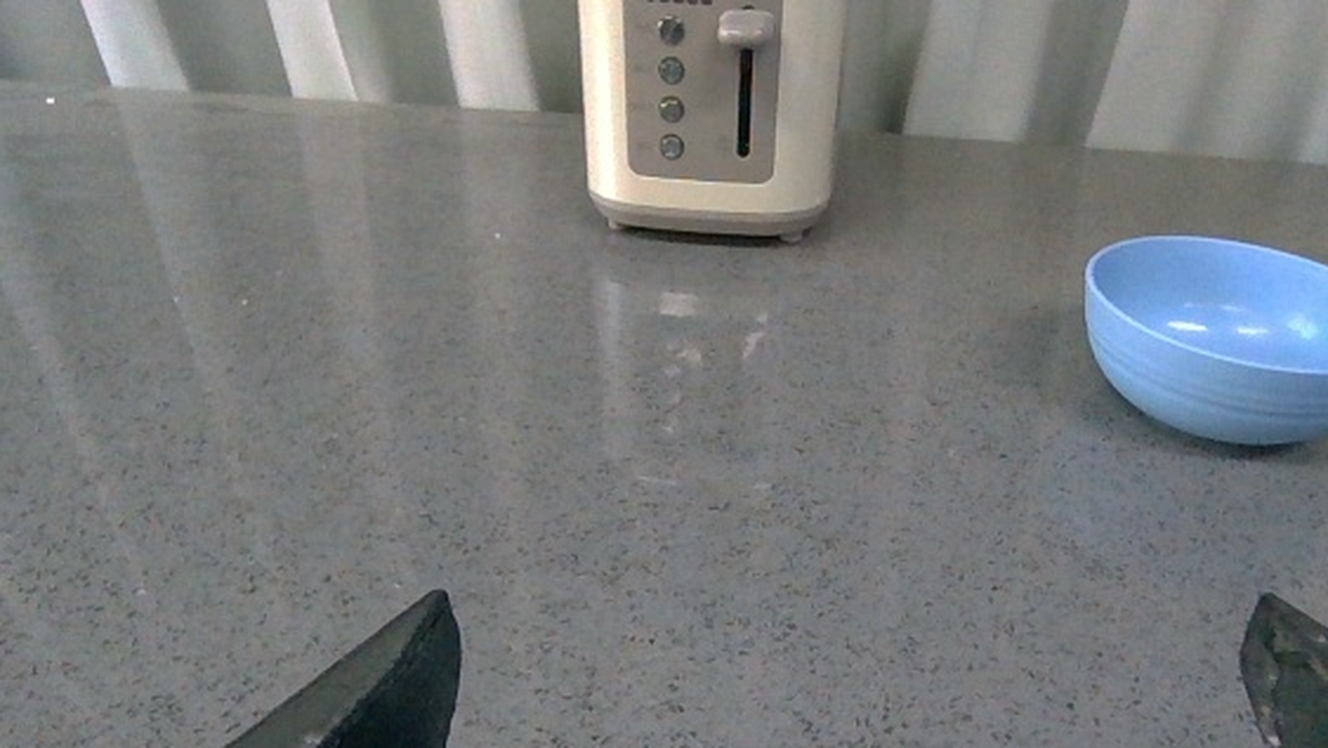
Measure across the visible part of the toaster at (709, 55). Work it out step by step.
Physical span ≈ 14.2 cm
Edge pixels: (581, 46), (839, 66)
Span in the image = sqrt((839 - 581)^2 + (66 - 46)^2) = 259 px
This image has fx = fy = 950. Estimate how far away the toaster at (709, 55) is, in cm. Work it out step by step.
Depth = focal length * physical span / span in the image = 950 * 14.2 / 259 = 52.1 cm
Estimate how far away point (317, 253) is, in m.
0.548
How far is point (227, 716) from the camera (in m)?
0.264
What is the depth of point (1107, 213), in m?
0.659
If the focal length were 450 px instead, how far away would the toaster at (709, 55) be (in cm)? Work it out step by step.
Depth = focal length * physical span / span in the image = 450 * 14.2 / 259 = 24.7 cm
